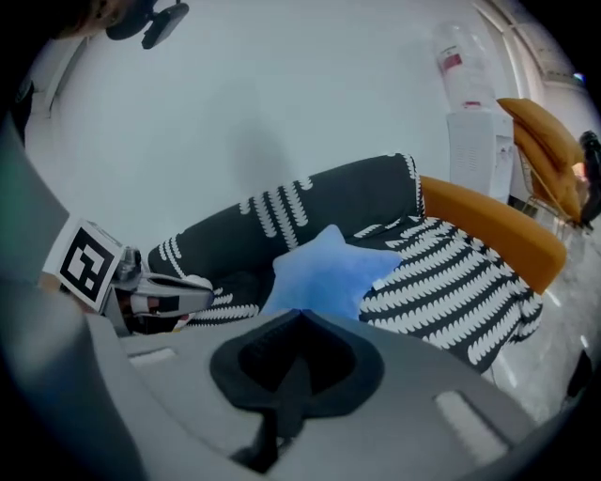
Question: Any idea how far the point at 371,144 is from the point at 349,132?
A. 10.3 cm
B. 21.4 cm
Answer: A. 10.3 cm

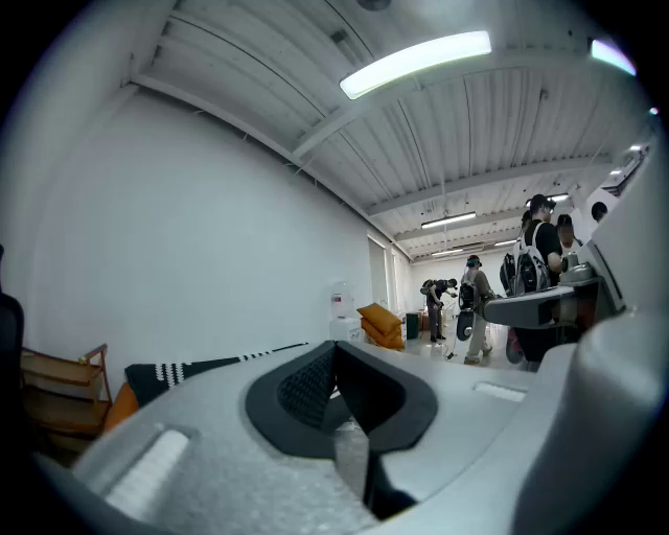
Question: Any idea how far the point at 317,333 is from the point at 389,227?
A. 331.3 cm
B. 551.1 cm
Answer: A. 331.3 cm

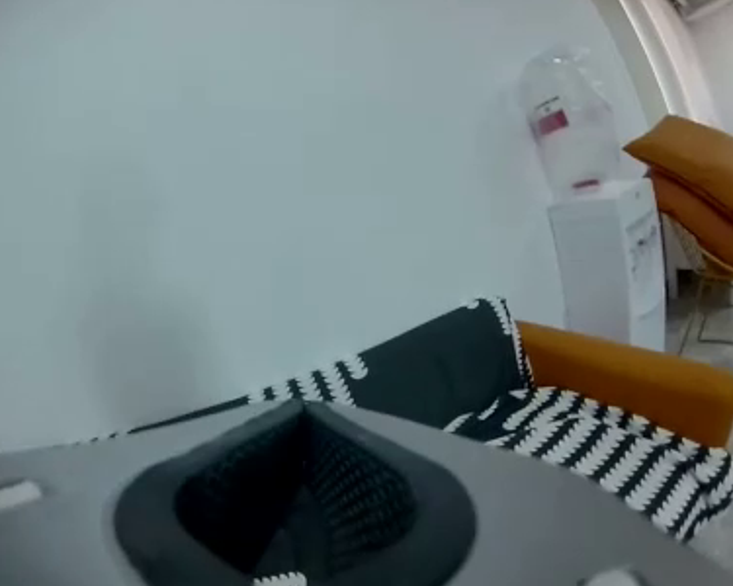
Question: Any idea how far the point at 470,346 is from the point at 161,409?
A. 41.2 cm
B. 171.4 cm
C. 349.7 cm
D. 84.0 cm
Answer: D. 84.0 cm

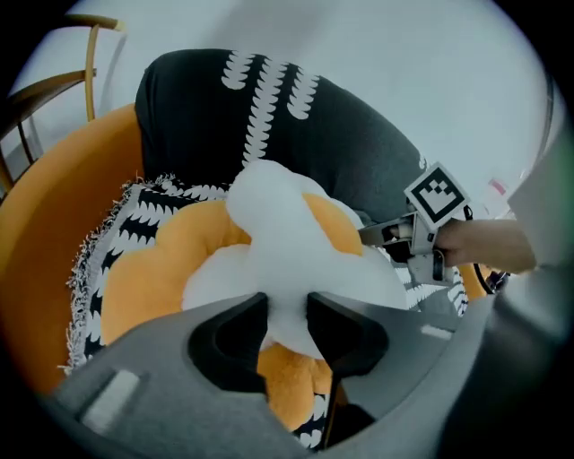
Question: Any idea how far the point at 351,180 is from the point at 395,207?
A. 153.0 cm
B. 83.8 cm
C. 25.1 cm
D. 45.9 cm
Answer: C. 25.1 cm

